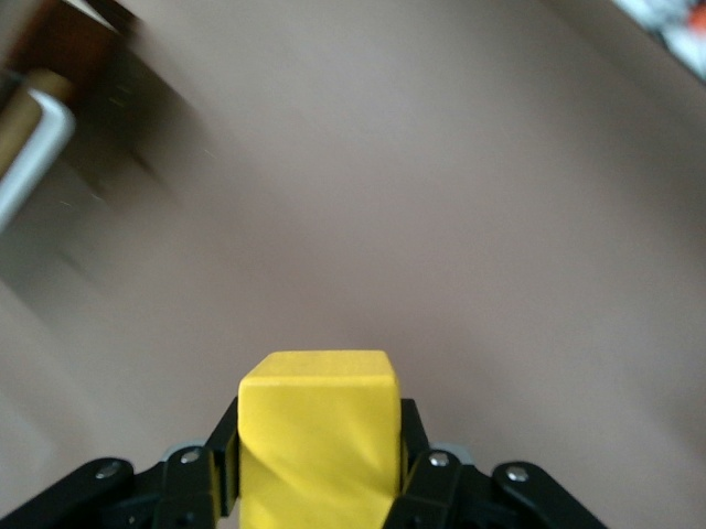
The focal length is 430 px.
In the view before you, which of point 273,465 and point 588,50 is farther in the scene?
point 588,50

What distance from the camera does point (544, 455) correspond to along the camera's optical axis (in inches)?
19.16

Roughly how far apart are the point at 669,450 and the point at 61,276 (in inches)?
30.26

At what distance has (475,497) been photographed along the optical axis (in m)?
0.11

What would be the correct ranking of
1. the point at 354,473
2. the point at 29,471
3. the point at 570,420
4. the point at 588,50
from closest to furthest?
the point at 354,473
the point at 588,50
the point at 570,420
the point at 29,471

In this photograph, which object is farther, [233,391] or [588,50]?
[233,391]

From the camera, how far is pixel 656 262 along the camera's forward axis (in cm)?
44.7

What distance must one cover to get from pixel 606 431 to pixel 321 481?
462mm

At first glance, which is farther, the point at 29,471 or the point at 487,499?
the point at 29,471

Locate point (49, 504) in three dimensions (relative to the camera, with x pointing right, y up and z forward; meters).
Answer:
(-0.070, -0.055, 0.097)

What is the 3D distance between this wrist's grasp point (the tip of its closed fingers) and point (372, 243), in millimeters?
343

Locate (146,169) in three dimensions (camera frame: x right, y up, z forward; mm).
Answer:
(-262, 122, 531)

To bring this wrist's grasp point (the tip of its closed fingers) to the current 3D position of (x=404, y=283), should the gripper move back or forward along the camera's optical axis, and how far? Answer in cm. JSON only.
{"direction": "forward", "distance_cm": 32.9}

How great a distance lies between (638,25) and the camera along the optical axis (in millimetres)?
427

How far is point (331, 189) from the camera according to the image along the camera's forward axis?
0.49m

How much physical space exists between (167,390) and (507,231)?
1.541ft

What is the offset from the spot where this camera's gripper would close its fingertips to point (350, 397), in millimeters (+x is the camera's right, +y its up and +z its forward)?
(9, 18, -29)

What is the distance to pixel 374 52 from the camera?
0.47m

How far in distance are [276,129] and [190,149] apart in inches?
4.41

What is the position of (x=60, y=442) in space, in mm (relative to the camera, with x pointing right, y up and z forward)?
(-416, -248, 595)

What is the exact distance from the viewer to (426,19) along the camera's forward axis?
1.509ft

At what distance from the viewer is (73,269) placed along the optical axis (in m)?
0.56

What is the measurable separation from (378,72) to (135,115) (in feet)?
1.00

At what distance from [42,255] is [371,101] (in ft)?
1.57

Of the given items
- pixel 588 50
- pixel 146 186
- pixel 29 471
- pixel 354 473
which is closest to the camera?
pixel 354 473

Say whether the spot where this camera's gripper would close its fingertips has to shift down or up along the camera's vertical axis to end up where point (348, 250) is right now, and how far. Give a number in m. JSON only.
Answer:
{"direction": "up", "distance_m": 0.078}

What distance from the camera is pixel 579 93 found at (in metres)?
0.44
